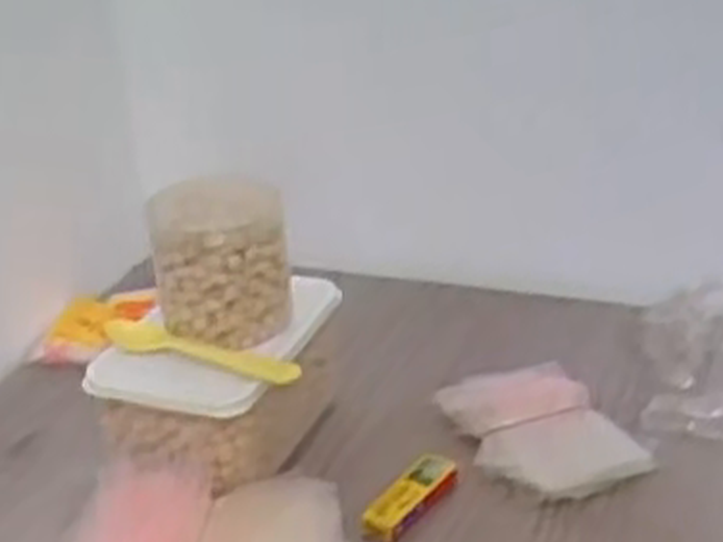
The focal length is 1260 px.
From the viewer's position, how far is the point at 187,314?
0.912 metres

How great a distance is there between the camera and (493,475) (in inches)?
36.32

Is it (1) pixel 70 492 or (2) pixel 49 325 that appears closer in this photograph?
(1) pixel 70 492

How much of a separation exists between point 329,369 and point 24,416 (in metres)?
0.255

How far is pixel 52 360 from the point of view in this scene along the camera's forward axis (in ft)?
3.545

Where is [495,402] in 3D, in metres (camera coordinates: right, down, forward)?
(0.105, 0.104, 0.998)

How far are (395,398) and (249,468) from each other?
175 millimetres

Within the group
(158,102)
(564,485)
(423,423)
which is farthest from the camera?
(423,423)

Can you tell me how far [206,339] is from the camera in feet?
3.041

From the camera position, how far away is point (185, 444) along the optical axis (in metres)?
0.876

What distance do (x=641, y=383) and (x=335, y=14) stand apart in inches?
16.95

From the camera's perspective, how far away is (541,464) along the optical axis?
3.068ft

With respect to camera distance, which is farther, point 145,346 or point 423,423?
point 423,423

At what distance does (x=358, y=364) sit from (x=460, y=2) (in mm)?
357

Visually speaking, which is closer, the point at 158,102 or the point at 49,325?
the point at 158,102

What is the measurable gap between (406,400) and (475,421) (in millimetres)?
66

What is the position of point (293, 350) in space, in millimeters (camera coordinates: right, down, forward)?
(-52, 61, 958)

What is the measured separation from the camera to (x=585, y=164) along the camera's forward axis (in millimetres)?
1012

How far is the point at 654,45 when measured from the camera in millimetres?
916

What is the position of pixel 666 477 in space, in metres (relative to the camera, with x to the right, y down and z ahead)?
(0.220, 0.149, 0.924)

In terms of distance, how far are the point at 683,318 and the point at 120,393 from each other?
512 millimetres

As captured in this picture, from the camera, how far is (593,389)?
3.345ft

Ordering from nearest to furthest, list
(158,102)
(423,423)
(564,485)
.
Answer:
(158,102)
(564,485)
(423,423)
